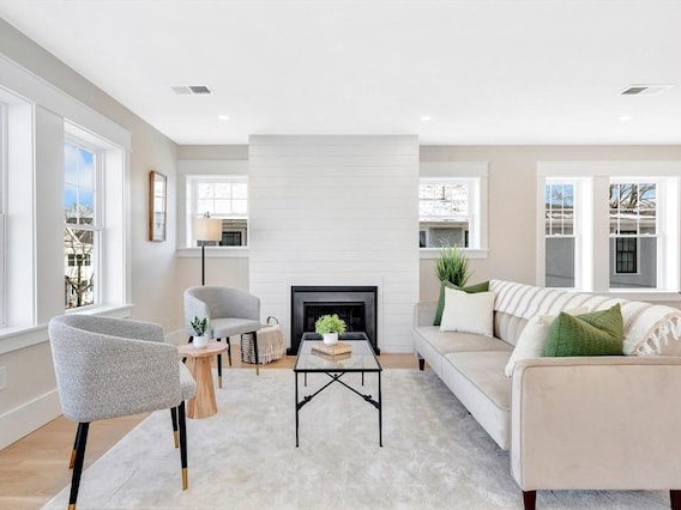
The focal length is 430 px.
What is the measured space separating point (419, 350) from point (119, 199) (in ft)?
9.88

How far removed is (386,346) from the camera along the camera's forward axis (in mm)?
4767

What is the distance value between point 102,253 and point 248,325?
146cm

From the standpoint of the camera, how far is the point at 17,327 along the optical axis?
2612mm

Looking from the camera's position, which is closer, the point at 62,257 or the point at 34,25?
the point at 34,25

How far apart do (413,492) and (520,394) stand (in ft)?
2.24

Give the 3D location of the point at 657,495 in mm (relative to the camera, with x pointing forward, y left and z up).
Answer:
(1999, -1467, -1113)

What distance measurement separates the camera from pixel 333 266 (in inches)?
188

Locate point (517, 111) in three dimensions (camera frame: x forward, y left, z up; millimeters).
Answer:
(4000, -1645, 1335)

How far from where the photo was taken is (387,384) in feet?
11.6

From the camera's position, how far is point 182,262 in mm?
5190

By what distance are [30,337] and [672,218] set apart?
6.71 metres

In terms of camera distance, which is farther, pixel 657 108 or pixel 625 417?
pixel 657 108

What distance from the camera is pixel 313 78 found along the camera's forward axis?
3216mm

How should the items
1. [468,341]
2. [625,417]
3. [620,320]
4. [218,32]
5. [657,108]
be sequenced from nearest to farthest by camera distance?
[625,417] → [620,320] → [218,32] → [468,341] → [657,108]

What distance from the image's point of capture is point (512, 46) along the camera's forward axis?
2715 millimetres

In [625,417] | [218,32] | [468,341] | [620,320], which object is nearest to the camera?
[625,417]

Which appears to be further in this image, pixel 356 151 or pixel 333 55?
pixel 356 151

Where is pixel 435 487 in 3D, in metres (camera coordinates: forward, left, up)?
(2.01, -0.45, -1.09)

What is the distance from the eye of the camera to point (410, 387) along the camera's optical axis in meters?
3.47

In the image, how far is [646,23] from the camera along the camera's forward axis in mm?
2460

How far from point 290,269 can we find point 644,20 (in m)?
3.58

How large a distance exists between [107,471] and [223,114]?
307 centimetres
